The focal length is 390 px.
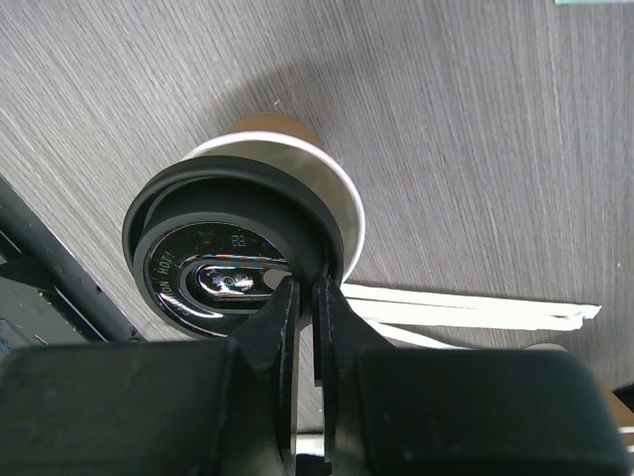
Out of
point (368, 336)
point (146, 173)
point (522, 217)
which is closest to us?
point (368, 336)

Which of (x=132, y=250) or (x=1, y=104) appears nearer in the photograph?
(x=132, y=250)

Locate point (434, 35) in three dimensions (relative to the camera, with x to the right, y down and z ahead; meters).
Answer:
(0.064, -0.111, 0.211)

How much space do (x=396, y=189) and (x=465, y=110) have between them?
63 mm

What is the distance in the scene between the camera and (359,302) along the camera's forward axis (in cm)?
30.0

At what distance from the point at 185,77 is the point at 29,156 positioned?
0.109 meters

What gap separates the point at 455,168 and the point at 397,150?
4.1 cm

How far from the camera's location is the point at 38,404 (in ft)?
0.103

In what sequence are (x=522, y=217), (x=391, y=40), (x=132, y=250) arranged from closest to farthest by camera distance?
(x=132, y=250), (x=391, y=40), (x=522, y=217)

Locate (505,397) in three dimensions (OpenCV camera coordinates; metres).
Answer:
(0.015, 0.013, 0.032)

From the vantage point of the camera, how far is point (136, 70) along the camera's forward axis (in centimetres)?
21.1

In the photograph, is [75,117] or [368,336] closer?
[368,336]

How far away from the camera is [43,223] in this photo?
0.265 meters

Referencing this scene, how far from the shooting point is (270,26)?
204 millimetres

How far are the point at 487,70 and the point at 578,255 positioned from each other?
0.166m

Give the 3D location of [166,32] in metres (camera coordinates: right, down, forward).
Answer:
(-0.080, -0.108, 0.202)

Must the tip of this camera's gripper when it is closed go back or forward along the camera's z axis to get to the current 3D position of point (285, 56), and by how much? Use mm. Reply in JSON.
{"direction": "forward", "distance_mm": 62}

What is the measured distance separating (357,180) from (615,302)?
0.254 meters

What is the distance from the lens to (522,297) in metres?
0.313

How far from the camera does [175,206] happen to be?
12.9 cm

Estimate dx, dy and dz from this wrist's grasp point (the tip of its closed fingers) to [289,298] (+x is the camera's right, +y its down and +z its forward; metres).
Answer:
(-0.006, 0.000, -0.036)

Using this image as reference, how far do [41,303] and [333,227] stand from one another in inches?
10.37

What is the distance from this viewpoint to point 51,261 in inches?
11.19

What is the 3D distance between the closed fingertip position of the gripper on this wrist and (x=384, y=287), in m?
0.160

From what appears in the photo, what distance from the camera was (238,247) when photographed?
5.27 inches

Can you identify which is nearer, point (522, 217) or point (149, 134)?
point (149, 134)

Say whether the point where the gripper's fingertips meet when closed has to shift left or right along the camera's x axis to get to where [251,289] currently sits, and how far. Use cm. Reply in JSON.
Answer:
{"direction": "left", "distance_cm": 2.3}
